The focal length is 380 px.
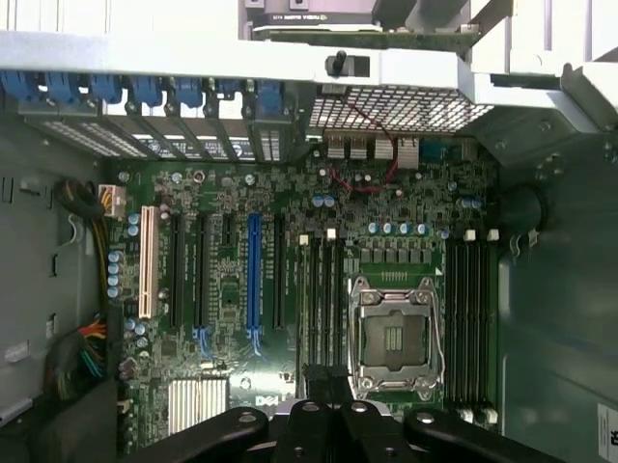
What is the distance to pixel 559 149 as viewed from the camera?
0.228m

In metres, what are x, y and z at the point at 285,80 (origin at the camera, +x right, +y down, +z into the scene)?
(-0.010, -0.068, 0.167)

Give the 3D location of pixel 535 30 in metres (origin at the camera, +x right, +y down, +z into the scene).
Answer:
(0.135, -0.123, 0.224)

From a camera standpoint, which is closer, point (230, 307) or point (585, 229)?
point (585, 229)

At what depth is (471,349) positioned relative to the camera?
1.049ft

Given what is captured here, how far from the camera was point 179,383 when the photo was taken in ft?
0.982

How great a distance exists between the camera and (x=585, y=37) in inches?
8.40

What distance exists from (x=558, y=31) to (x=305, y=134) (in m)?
0.170

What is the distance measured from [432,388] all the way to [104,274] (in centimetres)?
28.4

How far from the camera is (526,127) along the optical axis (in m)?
0.228

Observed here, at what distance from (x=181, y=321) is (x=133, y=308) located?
0.125 feet

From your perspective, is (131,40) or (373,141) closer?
(131,40)

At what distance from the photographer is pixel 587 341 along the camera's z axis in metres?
0.234

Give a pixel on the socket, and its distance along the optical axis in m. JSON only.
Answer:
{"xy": [396, 333], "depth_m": 0.316}

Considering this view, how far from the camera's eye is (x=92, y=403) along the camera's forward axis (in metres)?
0.244

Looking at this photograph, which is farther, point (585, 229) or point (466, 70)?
point (585, 229)

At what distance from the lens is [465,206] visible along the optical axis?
318mm

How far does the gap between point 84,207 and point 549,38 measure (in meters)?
0.307
